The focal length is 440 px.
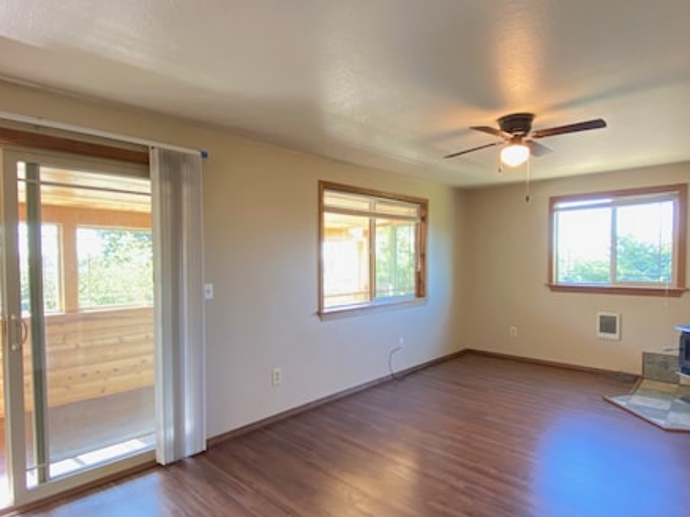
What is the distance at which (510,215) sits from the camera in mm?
6261

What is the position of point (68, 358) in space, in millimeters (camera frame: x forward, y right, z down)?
(2713, -1810, 654)

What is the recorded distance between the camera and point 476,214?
21.7 feet

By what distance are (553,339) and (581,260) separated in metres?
1.08

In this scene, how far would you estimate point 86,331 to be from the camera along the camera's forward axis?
280cm

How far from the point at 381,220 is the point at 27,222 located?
11.7ft

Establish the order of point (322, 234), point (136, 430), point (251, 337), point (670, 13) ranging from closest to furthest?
point (670, 13), point (136, 430), point (251, 337), point (322, 234)

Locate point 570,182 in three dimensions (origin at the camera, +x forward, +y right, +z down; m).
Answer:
(5.73, 2.82, -0.93)

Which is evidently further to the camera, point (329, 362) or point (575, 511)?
point (329, 362)

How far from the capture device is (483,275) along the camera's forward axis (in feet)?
21.4

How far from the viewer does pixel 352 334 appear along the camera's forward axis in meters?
4.67

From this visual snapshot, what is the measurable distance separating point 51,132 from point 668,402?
572cm

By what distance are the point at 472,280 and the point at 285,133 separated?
13.7ft

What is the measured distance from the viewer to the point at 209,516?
2.40 metres

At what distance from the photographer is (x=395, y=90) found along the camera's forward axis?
8.58ft

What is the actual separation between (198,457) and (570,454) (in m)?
2.78

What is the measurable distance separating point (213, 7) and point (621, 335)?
18.5 ft

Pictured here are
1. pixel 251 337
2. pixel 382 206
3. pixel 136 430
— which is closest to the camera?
pixel 136 430

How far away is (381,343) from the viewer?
16.6ft

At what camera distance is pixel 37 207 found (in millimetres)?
2553

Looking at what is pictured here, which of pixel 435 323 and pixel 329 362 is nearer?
pixel 329 362

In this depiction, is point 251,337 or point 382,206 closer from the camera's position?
point 251,337

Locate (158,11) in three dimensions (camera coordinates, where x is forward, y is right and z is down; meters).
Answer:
(1.70, -0.73, -0.95)
